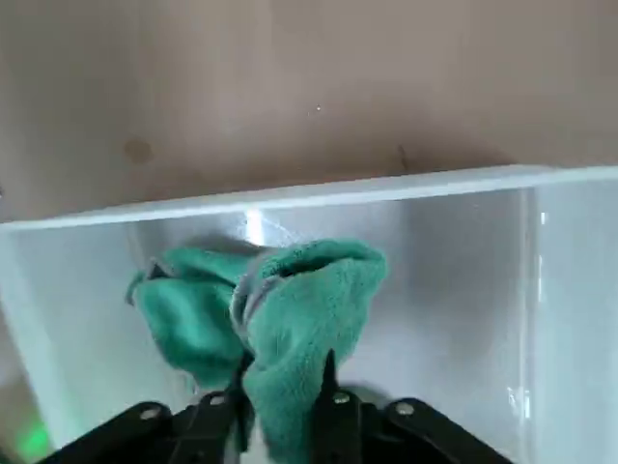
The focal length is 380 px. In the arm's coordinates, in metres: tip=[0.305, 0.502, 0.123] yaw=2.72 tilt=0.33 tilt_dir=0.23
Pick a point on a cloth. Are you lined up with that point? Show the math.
Cloth: at (293, 304)
Where the gripper would land: (289, 364)
Offset right in the picture ~ 0.008 m
Offset up in the picture ~ 0.038 m
Picture right, in the arm's axes = (cos(yaw), sin(yaw)) = (cos(2.72), sin(2.72)) = (-0.912, 0.409)
Picture up, in the arm's axes = (-sin(yaw), cos(yaw)) = (-0.409, -0.912)
Move = offset right * picture right + offset up * picture up = 0.008 * (-0.912, 0.409) + 0.038 * (-0.409, -0.912) = (-0.023, -0.031) m
Target = tip + move = (0.305, 0.502) + (-0.023, -0.031) = (0.282, 0.471) m
Length of the move = sqrt((-0.023)**2 + (-0.031)**2) = 0.039 m
Lined up (within 0.02 m)? 0.039 >= 0.02, so no
